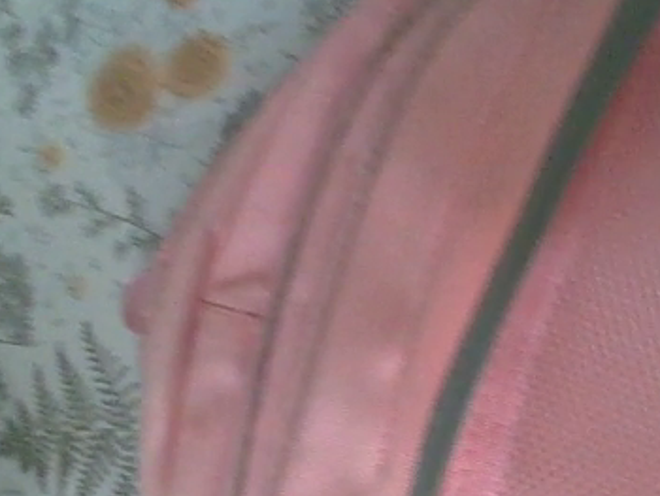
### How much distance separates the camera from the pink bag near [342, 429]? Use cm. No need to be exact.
16

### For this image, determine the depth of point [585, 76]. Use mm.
155

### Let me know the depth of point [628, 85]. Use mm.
154

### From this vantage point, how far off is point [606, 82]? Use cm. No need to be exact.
15

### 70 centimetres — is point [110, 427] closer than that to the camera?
yes

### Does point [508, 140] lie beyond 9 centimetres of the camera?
yes

